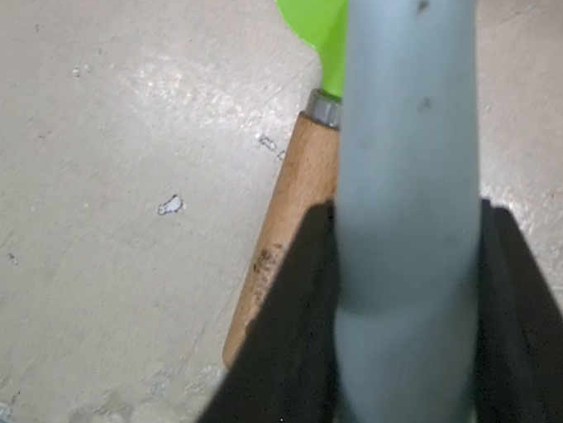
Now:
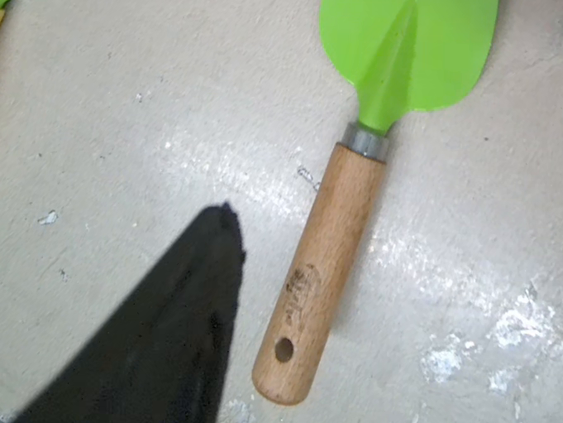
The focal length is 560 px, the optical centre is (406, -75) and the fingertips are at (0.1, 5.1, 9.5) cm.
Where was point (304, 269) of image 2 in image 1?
[271, 249]
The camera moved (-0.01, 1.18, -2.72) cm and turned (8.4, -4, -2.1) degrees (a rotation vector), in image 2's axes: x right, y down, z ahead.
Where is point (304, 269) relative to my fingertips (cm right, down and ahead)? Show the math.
In image 1: (271, 249)
Lens distortion: small
With the camera's turn undone = (271, 249) rotated by (-8.4, 4, 2.1) degrees = (286, 358)
Shift in y = 358 - 269 = 89 px
Pixels from centre = 358 - (-75) = 433 px
Depth = (focal length * move down - pixels from centre * move ahead) / shift = (560 * 1.18 - 433 * (-2.72)) / 89 = (660.8 - (-1177.76)) / 89 = 1838.56 / 89 = 20.7 cm
Right of the camera ~ -3.8 cm
Down from the camera ~ 11.9 cm
Offset = (right, down, depth) - fingertips = (-3.8, 11.9, 20.7) - (0.1, 5.1, 9.5) = (-3.9, 6.8, 11.2) cm
Between the fingers? no
